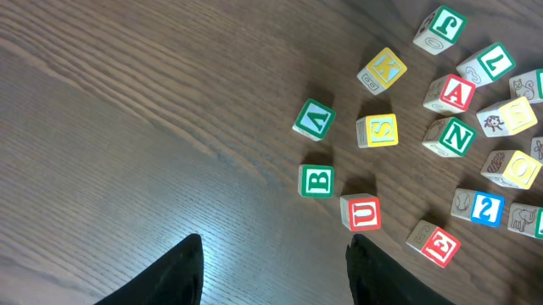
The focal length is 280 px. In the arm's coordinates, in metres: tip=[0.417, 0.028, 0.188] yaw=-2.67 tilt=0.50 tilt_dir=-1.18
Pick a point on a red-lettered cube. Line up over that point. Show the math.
Red-lettered cube: at (451, 90)
Going straight down, the gripper lands at: (263, 193)
Gap right in the picture ≈ 0.181 m
Gap up in the picture ≈ 0.103 m
Picture right, in the arm's axes = (cos(yaw), sin(yaw)) = (cos(-2.67), sin(-2.67)) = (-0.891, -0.454)
Picture up, in the arm's axes = (-sin(yaw), cos(yaw)) = (0.454, -0.891)
Move = gap right * picture right + gap up * picture up = 0.181 * (-0.891, -0.454) + 0.103 * (0.454, -0.891) = (-0.115, -0.174) m
Goal = tip + move = (0.417, 0.028) + (-0.115, -0.174) = (0.302, -0.146) m
Length of the move = sqrt((-0.115)^2 + (-0.174)^2) = 0.209 m
Lined up before the move (within 0.02 m)? 0.209 >= 0.02, so no
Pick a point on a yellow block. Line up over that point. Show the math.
Yellow block: at (387, 68)
Going straight down, the gripper lands at: (263, 193)
Gap right in the picture ≈ 0.117 m
Gap up in the picture ≈ 0.123 m
Picture right, in the arm's axes = (cos(yaw), sin(yaw)) = (cos(-2.67), sin(-2.67)) = (-0.891, -0.454)
Picture up, in the arm's axes = (-sin(yaw), cos(yaw)) = (0.454, -0.891)
Move = gap right * picture right + gap up * picture up = 0.117 * (-0.891, -0.454) + 0.123 * (0.454, -0.891) = (-0.048, -0.163) m
Goal = tip + move = (0.417, 0.028) + (-0.048, -0.163) = (0.369, -0.135) m
Length of the move = sqrt((-0.048)^2 + (-0.163)^2) = 0.170 m
Lined up before the move (within 0.02 m)? 0.170 >= 0.02, so no
